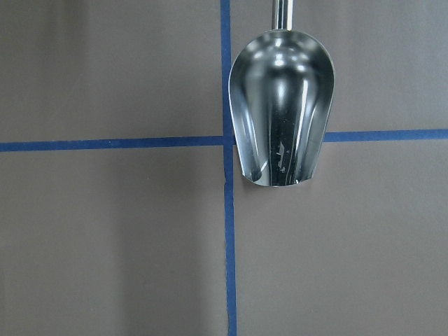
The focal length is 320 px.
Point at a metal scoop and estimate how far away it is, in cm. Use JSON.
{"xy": [282, 75], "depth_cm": 30.1}
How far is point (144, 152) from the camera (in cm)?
34.5
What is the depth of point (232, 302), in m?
0.34
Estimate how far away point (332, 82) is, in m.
0.30
